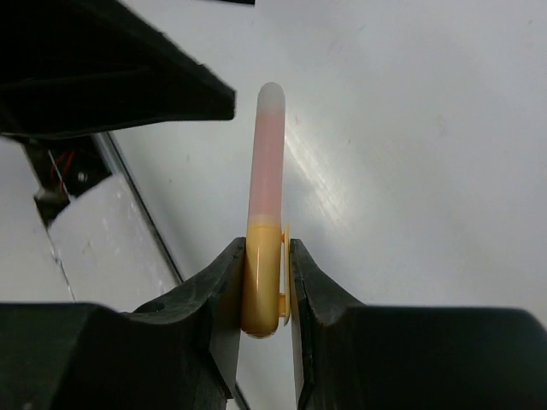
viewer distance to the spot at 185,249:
45.2 cm
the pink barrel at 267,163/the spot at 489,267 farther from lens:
the spot at 489,267
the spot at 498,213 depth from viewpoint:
38.8 cm
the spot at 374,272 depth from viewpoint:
40.3 cm
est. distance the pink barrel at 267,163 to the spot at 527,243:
37.2 cm
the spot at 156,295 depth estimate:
44.5 cm
